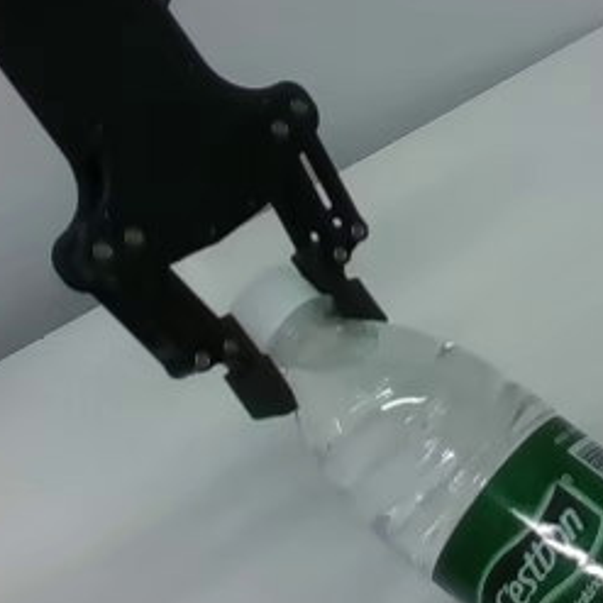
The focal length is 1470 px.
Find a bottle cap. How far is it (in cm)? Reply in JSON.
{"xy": [277, 294], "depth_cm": 45.8}
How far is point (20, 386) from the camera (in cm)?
78.8
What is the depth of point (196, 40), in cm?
83.1
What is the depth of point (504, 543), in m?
0.38
